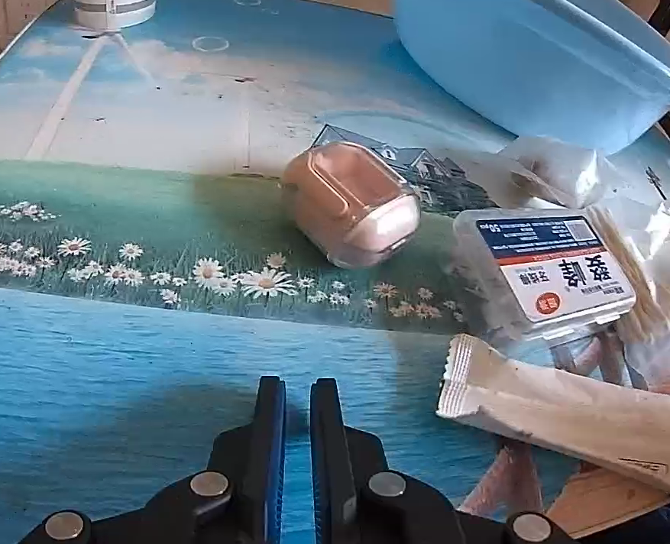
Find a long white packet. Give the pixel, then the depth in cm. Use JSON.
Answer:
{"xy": [582, 427], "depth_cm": 13.9}

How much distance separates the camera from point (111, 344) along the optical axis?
12.7cm

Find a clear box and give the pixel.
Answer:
(353, 205)

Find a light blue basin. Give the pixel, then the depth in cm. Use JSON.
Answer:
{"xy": [529, 7], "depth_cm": 18.1}

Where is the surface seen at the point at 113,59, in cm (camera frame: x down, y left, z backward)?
(-11.4, 11.6, -21.3)

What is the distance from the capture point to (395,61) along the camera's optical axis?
284 mm

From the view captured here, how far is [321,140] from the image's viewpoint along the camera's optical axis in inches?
8.23

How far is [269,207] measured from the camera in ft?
0.575

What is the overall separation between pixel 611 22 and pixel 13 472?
47.7 centimetres

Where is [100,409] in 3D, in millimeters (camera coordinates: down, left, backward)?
(38, 64, -114)

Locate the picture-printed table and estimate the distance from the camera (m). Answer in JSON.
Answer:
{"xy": [55, 366], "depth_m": 0.117}

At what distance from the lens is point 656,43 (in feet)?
0.931

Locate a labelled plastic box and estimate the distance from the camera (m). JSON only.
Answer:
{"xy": [551, 267], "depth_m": 0.159}

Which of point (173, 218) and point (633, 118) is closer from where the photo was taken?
point (173, 218)

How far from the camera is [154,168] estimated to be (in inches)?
6.79

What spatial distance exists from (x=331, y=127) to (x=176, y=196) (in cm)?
8.7

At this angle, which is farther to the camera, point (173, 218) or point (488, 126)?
point (488, 126)

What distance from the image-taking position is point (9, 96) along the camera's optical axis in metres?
0.179

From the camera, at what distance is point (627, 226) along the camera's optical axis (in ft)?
0.619

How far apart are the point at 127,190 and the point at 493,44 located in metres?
0.191

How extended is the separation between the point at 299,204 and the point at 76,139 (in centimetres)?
10.4
